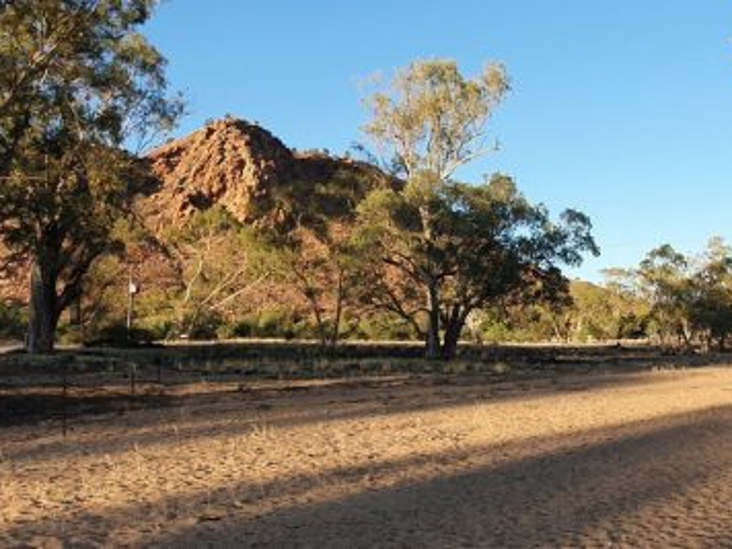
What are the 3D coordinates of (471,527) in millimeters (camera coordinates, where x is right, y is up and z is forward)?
(625, -1467, 6204)

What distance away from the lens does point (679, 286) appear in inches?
2566

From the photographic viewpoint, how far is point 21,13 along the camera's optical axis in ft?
50.2

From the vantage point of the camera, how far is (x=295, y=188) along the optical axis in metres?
43.1

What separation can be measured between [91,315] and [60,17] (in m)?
49.9

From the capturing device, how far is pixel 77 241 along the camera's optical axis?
72.4 feet

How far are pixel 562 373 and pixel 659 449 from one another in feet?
65.7

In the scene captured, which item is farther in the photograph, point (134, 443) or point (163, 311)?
point (163, 311)

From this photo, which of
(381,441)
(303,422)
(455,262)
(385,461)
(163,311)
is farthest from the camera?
(163,311)

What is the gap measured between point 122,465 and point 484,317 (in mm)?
66264

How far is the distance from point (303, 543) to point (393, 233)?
33529 millimetres

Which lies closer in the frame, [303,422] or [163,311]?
[303,422]

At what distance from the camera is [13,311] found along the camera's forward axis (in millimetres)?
68101

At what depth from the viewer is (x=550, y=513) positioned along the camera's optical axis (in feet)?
21.8

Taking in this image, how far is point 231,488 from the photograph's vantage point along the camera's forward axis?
776 centimetres

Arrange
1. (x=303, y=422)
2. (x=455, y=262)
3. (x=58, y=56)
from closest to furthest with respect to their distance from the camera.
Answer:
(x=303, y=422) → (x=58, y=56) → (x=455, y=262)

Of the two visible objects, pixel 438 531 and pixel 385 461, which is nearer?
pixel 438 531

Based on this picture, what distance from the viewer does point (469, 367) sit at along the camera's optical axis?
107ft

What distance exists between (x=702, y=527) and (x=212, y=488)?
3.45 meters

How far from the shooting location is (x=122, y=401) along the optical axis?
1685 centimetres

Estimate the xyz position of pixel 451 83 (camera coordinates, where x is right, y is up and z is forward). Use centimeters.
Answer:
(344, 751, 4217)

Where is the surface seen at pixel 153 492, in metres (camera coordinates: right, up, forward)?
(-1.44, -1.50, 7.64)

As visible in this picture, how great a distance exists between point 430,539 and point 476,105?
37803mm
